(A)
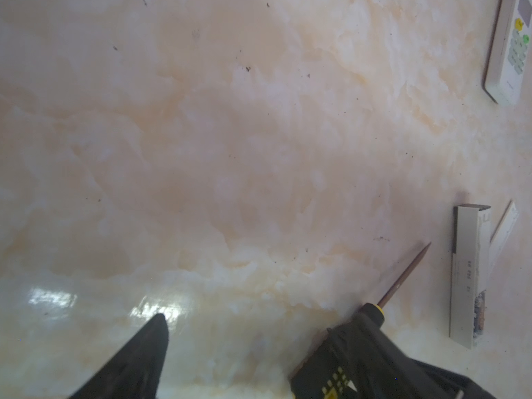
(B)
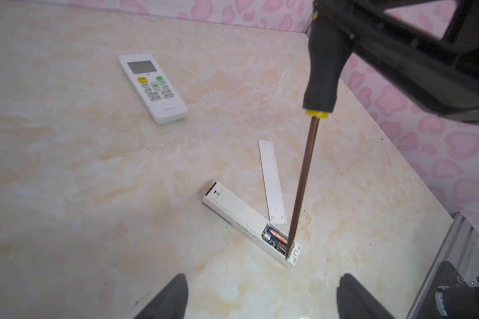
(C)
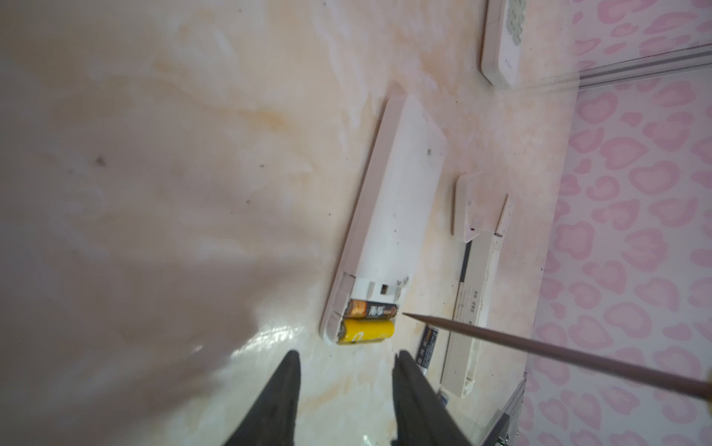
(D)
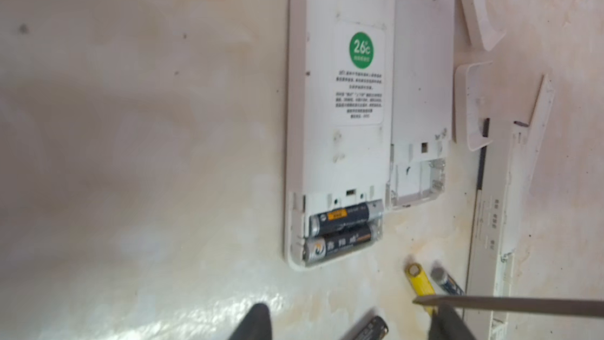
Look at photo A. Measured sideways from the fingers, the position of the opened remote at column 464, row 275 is 23.2cm to the right.
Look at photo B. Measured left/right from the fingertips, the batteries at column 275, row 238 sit 2.1cm to the right.
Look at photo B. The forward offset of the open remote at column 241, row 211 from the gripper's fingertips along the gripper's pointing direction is 15.6cm.
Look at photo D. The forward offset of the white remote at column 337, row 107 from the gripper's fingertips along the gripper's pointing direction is 7.9cm.
